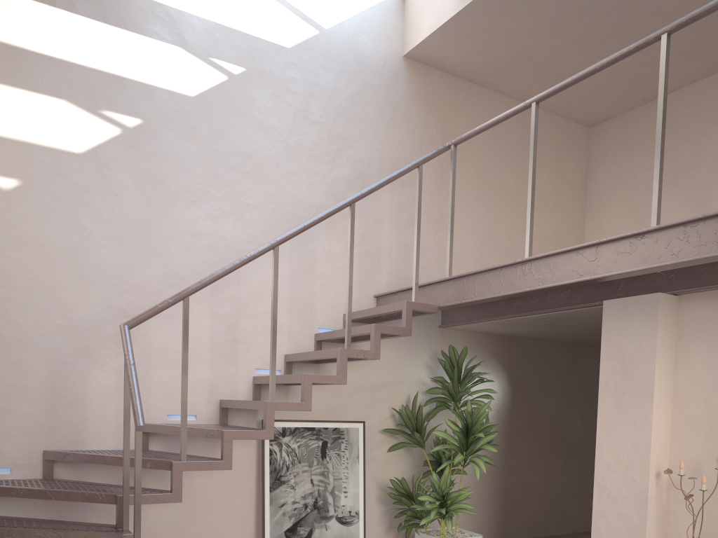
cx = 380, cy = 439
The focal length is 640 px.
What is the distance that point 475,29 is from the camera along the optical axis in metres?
4.95

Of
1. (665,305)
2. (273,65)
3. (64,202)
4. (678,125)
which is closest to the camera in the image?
(665,305)

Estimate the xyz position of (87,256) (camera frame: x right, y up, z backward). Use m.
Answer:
(-1.93, 1.20, -4.19)

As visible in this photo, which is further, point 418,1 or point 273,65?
point 418,1

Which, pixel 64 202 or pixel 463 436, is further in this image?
pixel 463 436

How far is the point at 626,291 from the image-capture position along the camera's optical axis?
4091mm

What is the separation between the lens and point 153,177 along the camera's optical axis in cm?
438

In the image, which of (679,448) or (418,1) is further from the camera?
(418,1)

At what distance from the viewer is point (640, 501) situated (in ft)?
12.5

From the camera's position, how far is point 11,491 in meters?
3.69

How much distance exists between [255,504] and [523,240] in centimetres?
364

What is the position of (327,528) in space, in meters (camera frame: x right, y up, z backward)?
(-0.42, -0.72, -5.08)

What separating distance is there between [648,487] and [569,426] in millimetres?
3012

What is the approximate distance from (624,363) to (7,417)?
3.87m

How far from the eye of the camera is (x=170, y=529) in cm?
459

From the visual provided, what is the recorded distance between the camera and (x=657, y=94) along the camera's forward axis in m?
5.87

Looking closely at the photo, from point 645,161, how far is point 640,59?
990 millimetres

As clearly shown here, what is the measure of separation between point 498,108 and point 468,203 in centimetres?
99

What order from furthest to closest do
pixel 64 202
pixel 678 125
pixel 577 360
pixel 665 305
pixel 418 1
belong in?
pixel 577 360 → pixel 678 125 → pixel 418 1 → pixel 64 202 → pixel 665 305

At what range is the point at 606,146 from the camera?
21.1 feet

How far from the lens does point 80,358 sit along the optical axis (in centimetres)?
421

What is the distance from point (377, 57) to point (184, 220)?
2224 millimetres

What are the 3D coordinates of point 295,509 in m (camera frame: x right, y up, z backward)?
(-0.66, -0.55, -4.93)
